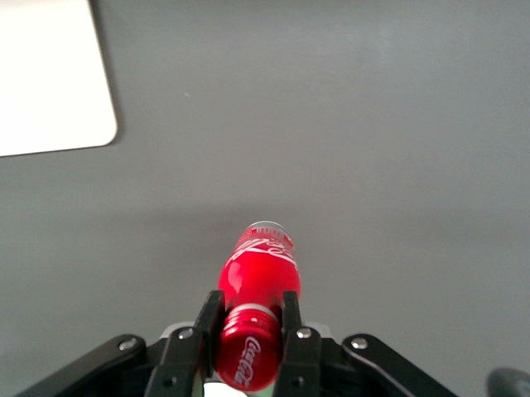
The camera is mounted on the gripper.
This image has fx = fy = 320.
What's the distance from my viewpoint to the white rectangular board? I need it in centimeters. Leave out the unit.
50.2

